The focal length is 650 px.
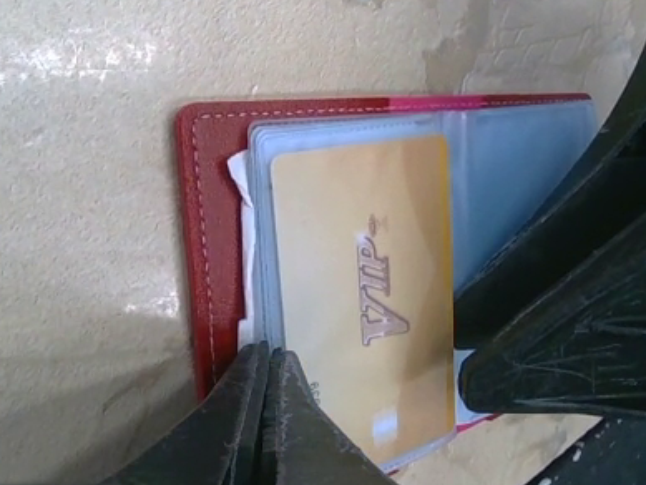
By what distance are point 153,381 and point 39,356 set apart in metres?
0.025

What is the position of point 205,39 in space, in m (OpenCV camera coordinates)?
(-0.025, -0.043, 0.139)

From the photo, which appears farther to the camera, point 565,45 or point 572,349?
point 565,45

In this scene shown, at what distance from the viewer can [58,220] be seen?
0.122 m

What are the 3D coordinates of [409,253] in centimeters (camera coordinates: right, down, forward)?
(2.2, 0.3, 16.9)

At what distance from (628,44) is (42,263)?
23.0 centimetres

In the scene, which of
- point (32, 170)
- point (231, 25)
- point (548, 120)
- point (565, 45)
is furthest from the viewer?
point (565, 45)

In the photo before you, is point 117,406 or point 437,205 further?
point 437,205

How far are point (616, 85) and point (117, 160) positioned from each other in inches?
7.89

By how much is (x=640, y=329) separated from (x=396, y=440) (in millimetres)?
67

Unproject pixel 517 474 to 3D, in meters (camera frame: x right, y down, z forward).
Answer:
(0.070, 0.084, 0.233)

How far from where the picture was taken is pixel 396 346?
169 millimetres

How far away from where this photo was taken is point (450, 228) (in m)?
0.178

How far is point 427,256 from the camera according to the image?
6.81 inches

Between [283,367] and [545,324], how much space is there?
0.064 meters

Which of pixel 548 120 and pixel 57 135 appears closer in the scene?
pixel 57 135

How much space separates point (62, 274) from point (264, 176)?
0.047 metres

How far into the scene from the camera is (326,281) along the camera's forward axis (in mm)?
154

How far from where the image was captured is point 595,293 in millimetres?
146

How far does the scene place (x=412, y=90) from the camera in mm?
180

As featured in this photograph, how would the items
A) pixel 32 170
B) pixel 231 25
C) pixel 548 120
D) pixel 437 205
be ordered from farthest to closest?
1. pixel 548 120
2. pixel 437 205
3. pixel 231 25
4. pixel 32 170

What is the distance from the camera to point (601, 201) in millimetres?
175

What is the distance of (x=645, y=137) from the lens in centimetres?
17.0
